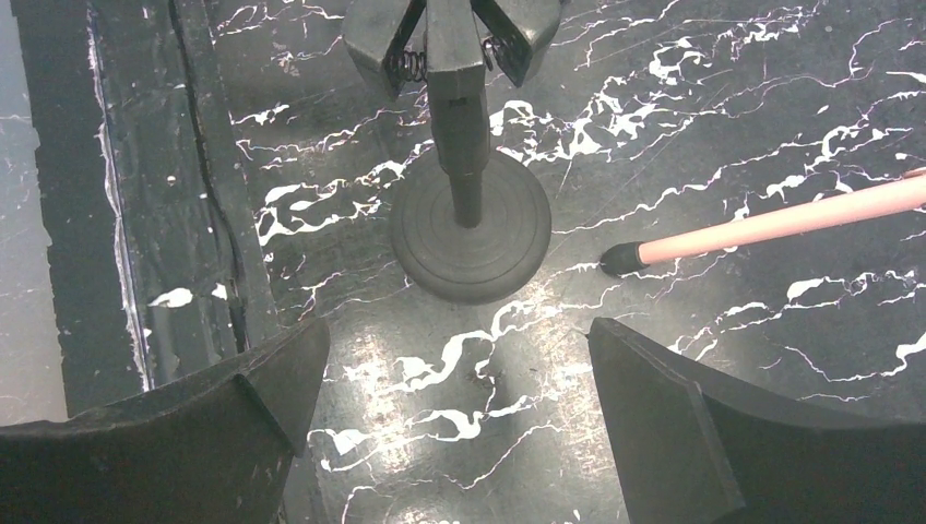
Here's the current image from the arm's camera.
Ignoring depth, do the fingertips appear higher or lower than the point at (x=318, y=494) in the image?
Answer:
higher
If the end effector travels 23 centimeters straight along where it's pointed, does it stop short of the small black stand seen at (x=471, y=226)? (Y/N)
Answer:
N
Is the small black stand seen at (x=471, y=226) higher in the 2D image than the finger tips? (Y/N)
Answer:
Y
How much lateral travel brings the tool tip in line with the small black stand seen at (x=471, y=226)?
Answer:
0.9 centimeters to the right
